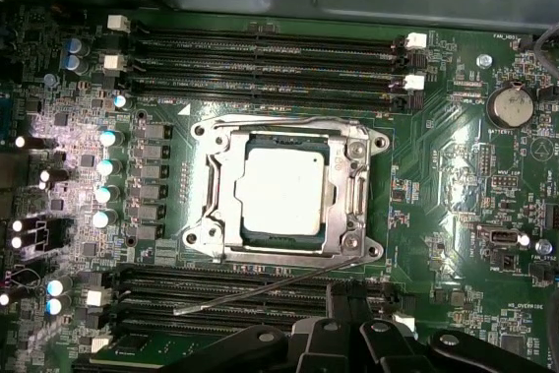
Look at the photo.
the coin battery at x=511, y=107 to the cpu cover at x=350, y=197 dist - 4 inches
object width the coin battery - 1 inch
